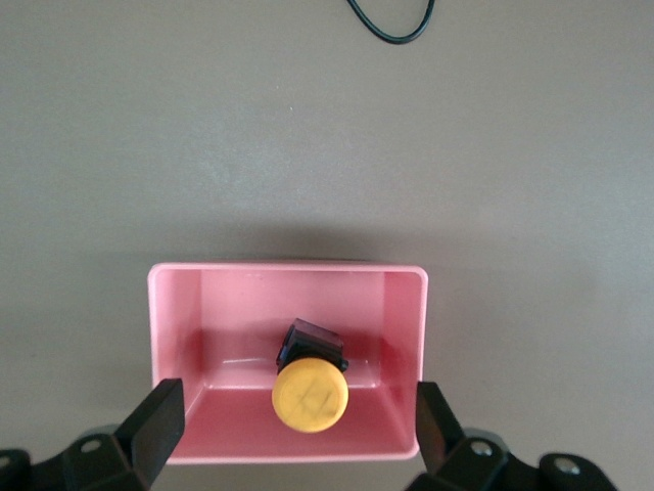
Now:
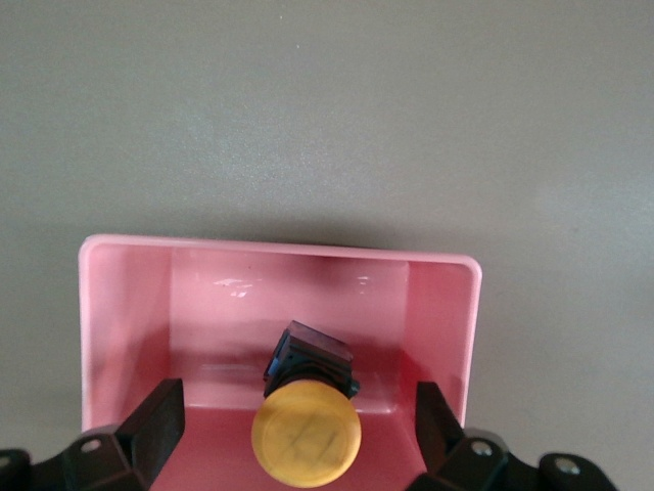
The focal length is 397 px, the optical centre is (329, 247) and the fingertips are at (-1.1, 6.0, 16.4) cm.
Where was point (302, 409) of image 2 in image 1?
[306, 377]
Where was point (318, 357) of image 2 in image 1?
[317, 344]
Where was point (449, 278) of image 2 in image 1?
[406, 283]
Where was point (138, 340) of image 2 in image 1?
[185, 335]
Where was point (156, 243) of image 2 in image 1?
[196, 267]
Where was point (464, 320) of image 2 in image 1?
[418, 314]
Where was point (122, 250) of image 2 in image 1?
[171, 273]
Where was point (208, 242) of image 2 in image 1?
[232, 265]
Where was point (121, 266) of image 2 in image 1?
[171, 284]
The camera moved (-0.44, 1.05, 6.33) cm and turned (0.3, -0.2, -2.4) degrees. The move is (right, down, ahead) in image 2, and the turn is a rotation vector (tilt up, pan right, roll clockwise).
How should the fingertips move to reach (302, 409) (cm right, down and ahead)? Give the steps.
Same point in image 1: (306, 377)
Lens distortion: small
Corrected for the turn = (306, 377) rotated by (-0.3, 0.2, 2.4) degrees = (302, 378)
Disparity in y = 378 − 409 = -31 px
Pixels from centre = 378 − 247 = 131 px
Depth = (focal length × move down − pixels from centre × move ahead) ÷ disparity = (397 × 1.05 − 131 × 6.33) ÷ (-31) = (416.85 − 829.23) ÷ (-31) = -412.38 ÷ (-31) = 13.3 cm
Right of the camera = (x − centre x) × depth ÷ focal length = (302 − 329) × 13.3 ÷ 397 = -0.9 cm
Down from the camera = (y − centre y) × depth ÷ focal length = (409 − 247) × 13.3 ÷ 397 = 5.4 cm
Offset = (right, down, depth) − fingertips = (-0.9, 5.4, 13.3) − (-1.1, 6.0, 16.4) = (0.2, -0.6, -3.1) cm
Is that point where the fingertips would close? maybe
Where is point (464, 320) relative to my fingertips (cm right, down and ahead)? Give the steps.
Same point in image 1: (418, 314)
Lens distortion: small
Corrected for the turn = (418, 314) rotated by (-0.3, 0.2, 2.4) degrees = (417, 320)
Disparity in x = 417 − 464 = -47 px
Pixels from centre = 417 − 329 = 88 px
Depth = (focal length × move right − pixels from centre × move ahead) ÷ disparity = (397 × (-0.44) − 88 × 6.33) ÷ (-47) = (-174.68 − 557.04) ÷ (-47) = -731.72 ÷ (-47) = 15.6 cm
Right of the camera = (x − centre x) × depth ÷ focal length = (464 − 329) × 15.6 ÷ 397 = 5.3 cm
Down from the camera = (y − centre y) × depth ÷ focal length = (320 − 247) × 15.6 ÷ 397 = 2.9 cm
Offset = (right, down, depth) − fingertips = (5.3, 2.9, 15.6) − (-1.1, 6.0, 16.4) = (6.4, -3.1, -0.8) cm
Is that point where the fingertips would close? no
